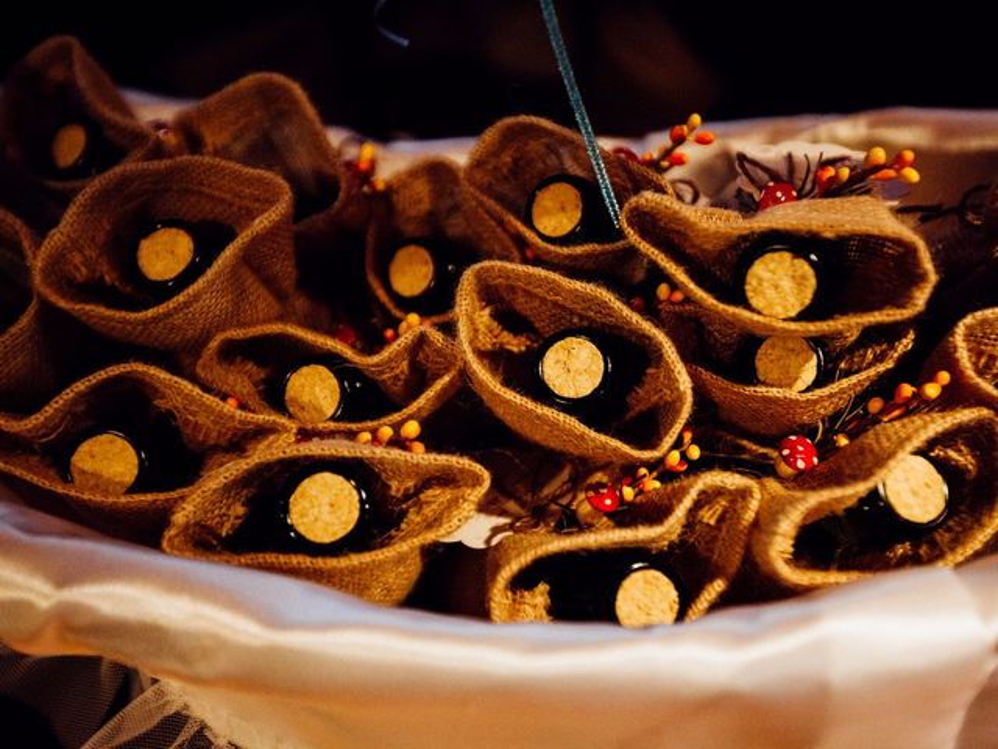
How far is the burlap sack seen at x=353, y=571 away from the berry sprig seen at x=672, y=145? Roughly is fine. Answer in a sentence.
It's about 17 centimeters.

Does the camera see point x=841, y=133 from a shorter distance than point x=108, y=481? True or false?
False.

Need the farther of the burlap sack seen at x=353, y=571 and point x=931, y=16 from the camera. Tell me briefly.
point x=931, y=16

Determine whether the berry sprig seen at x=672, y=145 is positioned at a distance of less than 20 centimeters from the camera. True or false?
False.

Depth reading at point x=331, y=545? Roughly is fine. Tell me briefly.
Looks like 28 centimeters.

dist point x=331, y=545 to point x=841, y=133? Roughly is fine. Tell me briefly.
roughly 24 centimeters

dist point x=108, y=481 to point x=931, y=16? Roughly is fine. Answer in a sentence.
They're about 36 centimeters apart.

